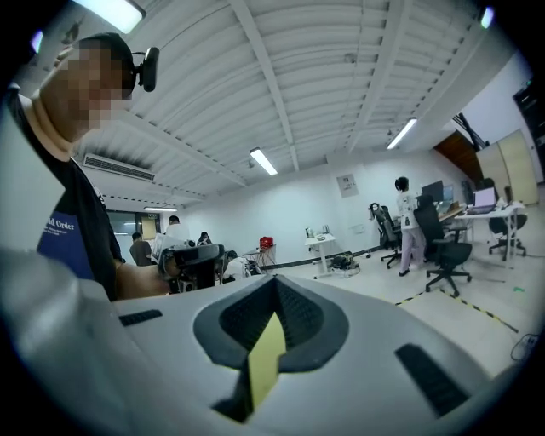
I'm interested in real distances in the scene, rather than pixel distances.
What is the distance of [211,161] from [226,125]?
1.033 metres

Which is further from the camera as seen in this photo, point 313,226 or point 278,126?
point 313,226

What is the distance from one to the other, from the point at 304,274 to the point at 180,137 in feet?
12.539

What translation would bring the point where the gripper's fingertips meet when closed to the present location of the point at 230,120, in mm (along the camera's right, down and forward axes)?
(-675, -1507, 1610)

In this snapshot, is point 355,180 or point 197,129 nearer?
point 197,129

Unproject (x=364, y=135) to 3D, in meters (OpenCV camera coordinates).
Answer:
(2.339, -1.949, 2.560)

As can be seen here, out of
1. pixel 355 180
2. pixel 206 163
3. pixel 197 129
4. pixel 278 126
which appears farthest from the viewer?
pixel 355 180

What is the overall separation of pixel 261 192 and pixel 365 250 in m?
3.492

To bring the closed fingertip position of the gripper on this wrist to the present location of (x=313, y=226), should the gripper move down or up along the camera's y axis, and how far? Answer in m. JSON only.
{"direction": "down", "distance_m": 0.343}

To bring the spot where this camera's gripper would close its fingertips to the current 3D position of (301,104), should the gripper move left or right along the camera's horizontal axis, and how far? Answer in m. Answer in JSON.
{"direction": "right", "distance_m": 0.442}

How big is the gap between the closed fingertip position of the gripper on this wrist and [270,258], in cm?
395.2

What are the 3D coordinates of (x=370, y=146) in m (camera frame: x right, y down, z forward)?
(2.973, -2.013, 3.076)

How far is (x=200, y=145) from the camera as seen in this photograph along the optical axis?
2.071 meters

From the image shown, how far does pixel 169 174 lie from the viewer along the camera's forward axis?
265.6cm

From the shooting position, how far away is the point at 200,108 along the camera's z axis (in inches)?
52.74

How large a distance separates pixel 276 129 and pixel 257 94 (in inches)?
33.38

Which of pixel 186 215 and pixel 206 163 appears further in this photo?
pixel 186 215

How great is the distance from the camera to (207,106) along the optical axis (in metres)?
1.338

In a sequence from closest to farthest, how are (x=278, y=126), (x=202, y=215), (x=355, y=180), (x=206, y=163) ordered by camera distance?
(x=278, y=126) < (x=206, y=163) < (x=355, y=180) < (x=202, y=215)

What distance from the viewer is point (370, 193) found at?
9.795ft

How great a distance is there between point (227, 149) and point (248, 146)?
0.434m

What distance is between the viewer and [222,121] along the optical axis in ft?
5.551

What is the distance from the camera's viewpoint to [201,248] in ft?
0.656

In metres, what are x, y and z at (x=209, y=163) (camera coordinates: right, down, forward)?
(-1.393, -1.057, 2.540)

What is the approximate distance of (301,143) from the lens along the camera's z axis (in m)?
2.455

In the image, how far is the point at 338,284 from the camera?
196.1 centimetres

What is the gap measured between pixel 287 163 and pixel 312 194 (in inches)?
45.83
